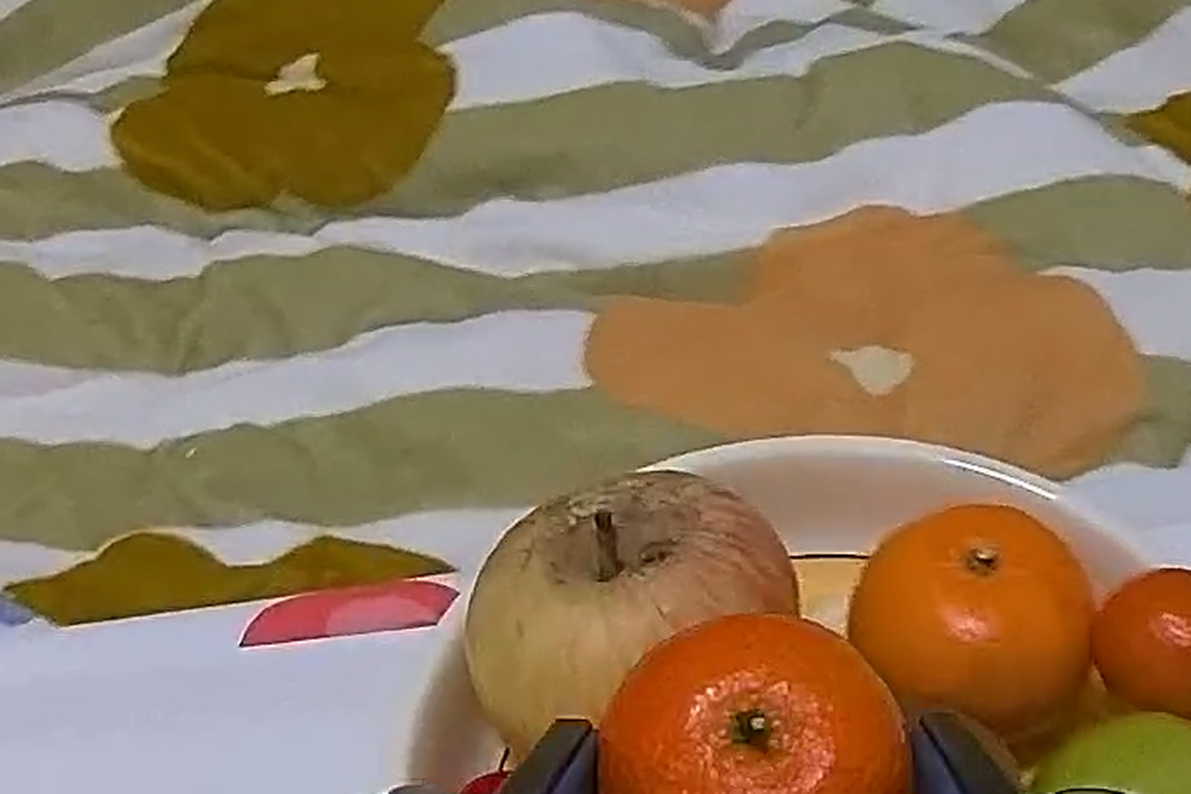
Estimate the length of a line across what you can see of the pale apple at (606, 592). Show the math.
Actual size ≈ 7.0 cm
Endpoints: (466, 670), (758, 510)
Size in the image = √((758 - 466)² + (670 - 510)²) = 333 px
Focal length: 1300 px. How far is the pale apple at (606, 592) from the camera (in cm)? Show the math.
Distance from the camera = focal length × actual size / size in the image = 1300 × 7.0 / 333 = 27.3 cm
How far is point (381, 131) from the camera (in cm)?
78.9
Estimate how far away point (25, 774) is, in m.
0.293
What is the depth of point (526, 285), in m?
0.719
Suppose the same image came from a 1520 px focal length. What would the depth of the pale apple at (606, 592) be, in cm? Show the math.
Distance from the camera = focal length × actual size / size in the image = 1520 × 7.0 / 333 = 32.0 cm
